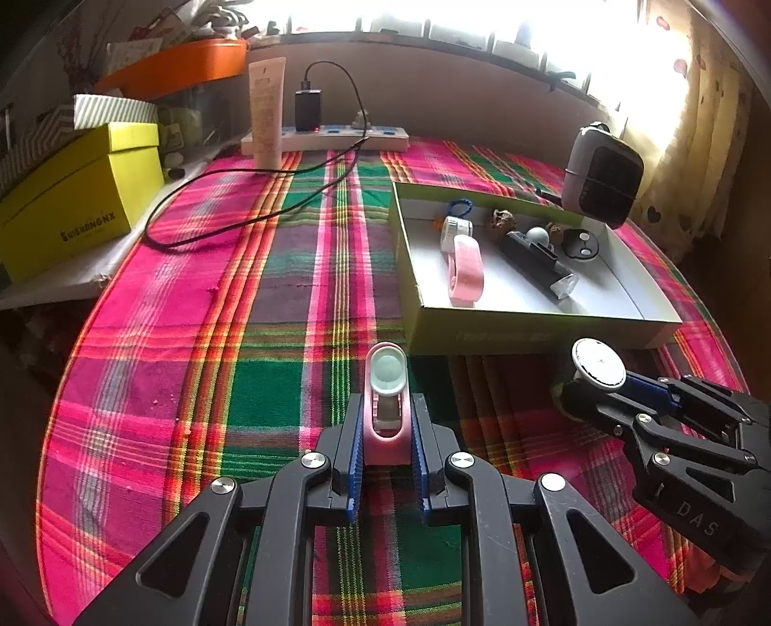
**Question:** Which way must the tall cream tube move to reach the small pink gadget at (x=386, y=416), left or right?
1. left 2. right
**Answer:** 2

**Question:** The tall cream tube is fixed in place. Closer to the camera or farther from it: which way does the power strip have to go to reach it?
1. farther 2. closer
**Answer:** 2

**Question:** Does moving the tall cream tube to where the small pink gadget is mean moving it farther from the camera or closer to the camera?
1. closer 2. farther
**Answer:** 1

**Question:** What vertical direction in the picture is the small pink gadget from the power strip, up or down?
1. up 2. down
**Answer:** 2

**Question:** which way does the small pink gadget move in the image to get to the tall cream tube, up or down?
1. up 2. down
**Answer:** 1

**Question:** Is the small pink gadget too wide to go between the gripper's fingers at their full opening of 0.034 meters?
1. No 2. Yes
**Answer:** 1

